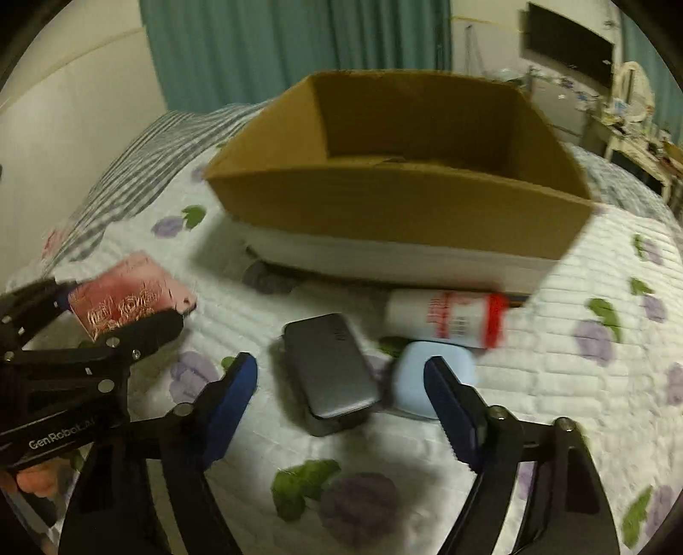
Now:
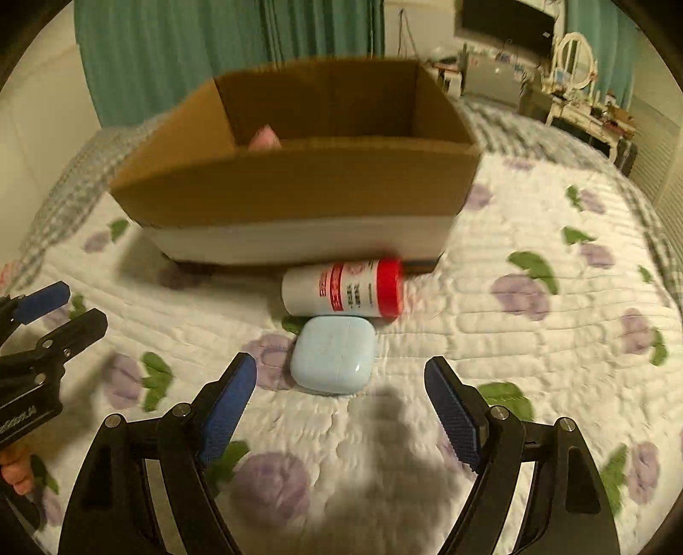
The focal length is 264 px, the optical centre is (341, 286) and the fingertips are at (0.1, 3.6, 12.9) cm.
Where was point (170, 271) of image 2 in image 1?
[256, 271]
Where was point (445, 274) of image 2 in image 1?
[533, 312]
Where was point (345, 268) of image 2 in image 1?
[453, 298]
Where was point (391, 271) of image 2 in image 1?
[495, 307]
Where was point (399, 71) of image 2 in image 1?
[496, 95]
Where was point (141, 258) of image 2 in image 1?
[222, 253]
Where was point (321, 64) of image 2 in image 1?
[420, 76]
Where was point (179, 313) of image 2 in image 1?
[267, 319]
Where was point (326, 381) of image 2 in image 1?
[424, 407]
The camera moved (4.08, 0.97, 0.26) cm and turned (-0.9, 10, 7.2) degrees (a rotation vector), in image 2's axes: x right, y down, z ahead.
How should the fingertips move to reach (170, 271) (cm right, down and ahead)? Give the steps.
Same point in image 1: (256, 271)
Lens distortion: too large to triangulate
Estimated depth ≈ 19.9 cm
Right of the camera ≈ -15.2 cm
Down from the camera ≈ -1.4 cm
From the fingertips = (right, down, depth) - fingertips = (-15.2, -1.4, 19.9) - (0.1, 3.6, 12.9) = (-15.3, -5.0, 7.0) cm
Would closing now pinch that exact spot? no
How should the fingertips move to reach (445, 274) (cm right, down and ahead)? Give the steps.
Same point in image 1: (533, 312)
Lens distortion: too large to triangulate
Estimated depth ≈ 17.6 cm
Right of the camera ≈ 7.3 cm
Down from the camera ≈ -0.9 cm
From the fingertips = (right, down, depth) - fingertips = (7.3, -0.9, 17.6) - (0.1, 3.6, 12.9) = (7.2, -4.5, 4.7) cm
Would closing now pinch that exact spot? no
